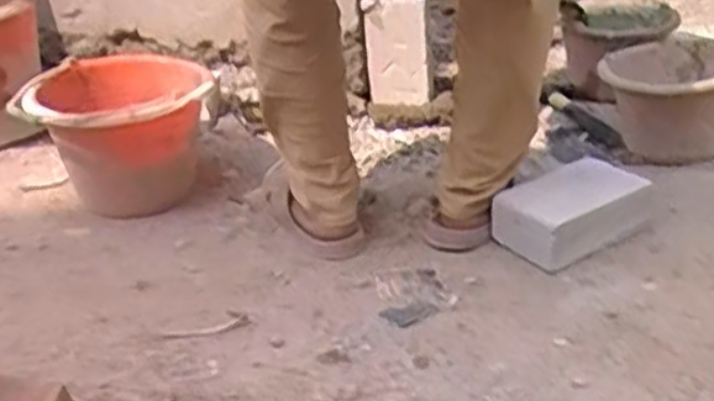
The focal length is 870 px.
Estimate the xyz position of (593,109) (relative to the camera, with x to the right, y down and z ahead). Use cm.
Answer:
(46.0, -17.8, 168.5)

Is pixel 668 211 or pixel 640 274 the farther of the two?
pixel 668 211

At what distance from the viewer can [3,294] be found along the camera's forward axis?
3.987ft

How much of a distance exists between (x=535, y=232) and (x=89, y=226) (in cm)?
70.2

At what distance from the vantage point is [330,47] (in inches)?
44.63

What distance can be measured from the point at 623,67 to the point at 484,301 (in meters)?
0.647

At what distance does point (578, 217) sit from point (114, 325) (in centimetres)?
64.1

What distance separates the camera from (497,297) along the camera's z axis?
1166mm

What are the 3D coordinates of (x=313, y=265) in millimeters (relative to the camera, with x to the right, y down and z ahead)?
(-63, 95, 1248)

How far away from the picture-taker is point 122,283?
1.230m

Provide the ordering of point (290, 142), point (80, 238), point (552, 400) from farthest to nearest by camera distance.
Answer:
point (80, 238) → point (290, 142) → point (552, 400)

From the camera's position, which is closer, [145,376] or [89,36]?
[145,376]

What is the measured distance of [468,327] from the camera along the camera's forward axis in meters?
1.104

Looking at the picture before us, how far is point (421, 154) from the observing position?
152.9 centimetres

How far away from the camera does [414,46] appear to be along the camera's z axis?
5.997ft

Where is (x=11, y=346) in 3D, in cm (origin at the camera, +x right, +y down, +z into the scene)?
(-43.1, 18.2, 107.8)

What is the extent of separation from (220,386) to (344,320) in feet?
0.653

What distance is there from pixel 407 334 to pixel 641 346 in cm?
28.6

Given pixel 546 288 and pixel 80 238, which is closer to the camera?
pixel 546 288

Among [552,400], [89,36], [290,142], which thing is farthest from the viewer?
[89,36]

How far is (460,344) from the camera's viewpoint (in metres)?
1.073

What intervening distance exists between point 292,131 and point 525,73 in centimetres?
32.6

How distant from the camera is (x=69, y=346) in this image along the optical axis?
1086 millimetres
